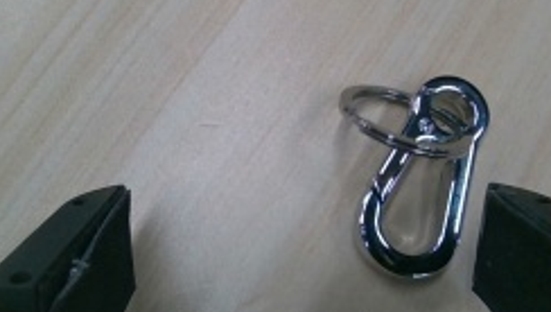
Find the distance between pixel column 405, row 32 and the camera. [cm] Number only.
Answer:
13.2
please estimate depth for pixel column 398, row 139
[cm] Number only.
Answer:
11.9
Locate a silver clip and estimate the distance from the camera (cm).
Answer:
column 418, row 188, 11.8 cm
